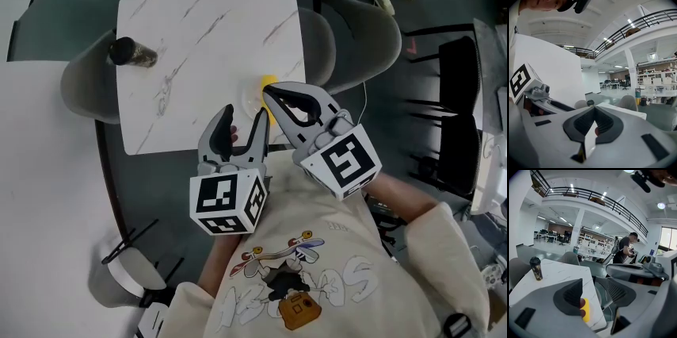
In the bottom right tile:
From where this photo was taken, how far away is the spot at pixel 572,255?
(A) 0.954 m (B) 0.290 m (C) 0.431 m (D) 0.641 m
A
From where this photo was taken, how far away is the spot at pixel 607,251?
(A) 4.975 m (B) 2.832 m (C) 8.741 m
B
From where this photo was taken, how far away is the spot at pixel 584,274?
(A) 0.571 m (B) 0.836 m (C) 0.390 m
A
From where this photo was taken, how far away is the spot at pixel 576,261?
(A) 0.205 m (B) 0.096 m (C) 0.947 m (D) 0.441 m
C
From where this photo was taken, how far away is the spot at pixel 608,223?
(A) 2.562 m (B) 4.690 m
A
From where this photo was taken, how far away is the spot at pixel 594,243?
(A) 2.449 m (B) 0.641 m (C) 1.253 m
A
